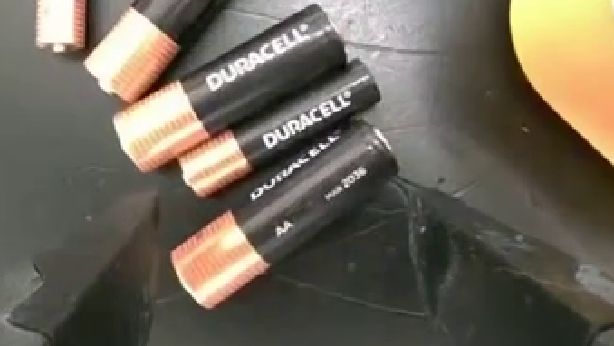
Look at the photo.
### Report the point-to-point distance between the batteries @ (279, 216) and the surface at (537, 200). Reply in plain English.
The estimated distance from the surface at (537, 200) to the batteries @ (279, 216) is 5.8 cm.

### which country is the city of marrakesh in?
morocco

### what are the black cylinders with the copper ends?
they're batteries.

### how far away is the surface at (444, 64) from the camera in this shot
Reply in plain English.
The surface at (444, 64) has a depth from the camera of 13.7 cm.

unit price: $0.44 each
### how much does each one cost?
each one costs $0.44.

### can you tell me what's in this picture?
several black and copper duracell batteries are lying on a dark surface, with dark gripper fingers at the bottom and something yellow-orange in the top right corner.

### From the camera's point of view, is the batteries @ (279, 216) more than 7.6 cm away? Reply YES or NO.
YES

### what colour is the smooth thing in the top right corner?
it's yellow-orange.

